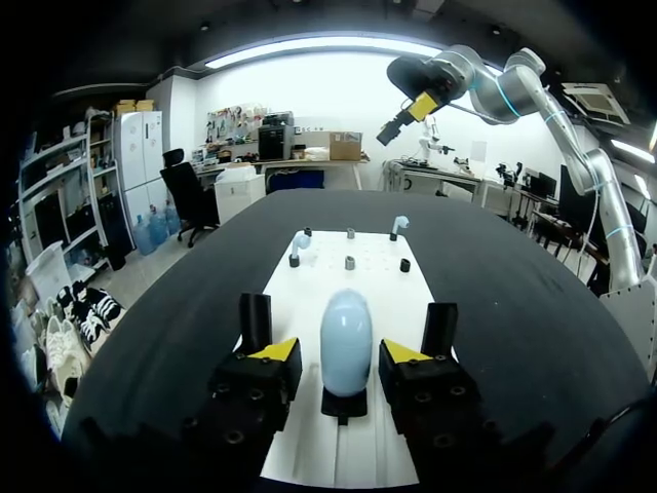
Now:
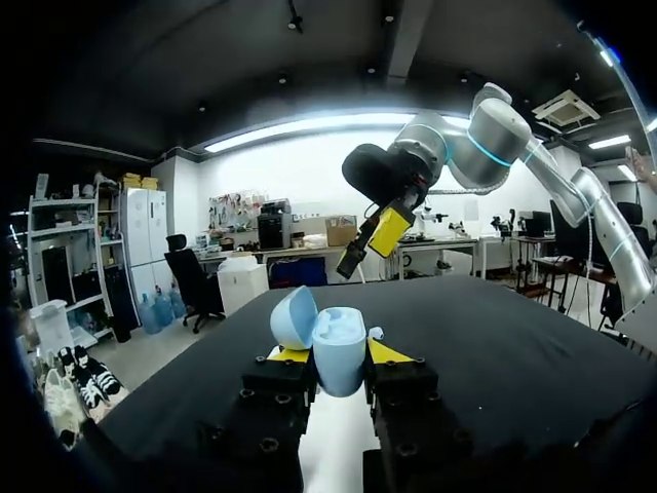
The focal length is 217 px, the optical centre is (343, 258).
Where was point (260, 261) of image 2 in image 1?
[258, 171]
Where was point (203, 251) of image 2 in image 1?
[200, 164]
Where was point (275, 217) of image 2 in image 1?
[277, 128]
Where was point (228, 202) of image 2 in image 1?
[228, 116]
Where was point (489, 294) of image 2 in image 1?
[493, 222]
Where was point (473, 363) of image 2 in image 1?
[485, 268]
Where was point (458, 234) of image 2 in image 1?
[462, 170]
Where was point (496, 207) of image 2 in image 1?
[504, 156]
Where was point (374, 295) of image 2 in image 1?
[386, 200]
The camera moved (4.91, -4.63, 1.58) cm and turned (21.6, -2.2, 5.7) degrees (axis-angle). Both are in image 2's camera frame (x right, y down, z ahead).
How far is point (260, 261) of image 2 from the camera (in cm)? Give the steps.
In image 1: (258, 171)
Lens distortion: too large to triangulate
Estimated depth ≈ 266.0 cm
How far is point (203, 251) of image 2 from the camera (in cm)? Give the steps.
In image 1: (200, 164)
Lens distortion: too large to triangulate
Estimated depth ≈ 283.2 cm
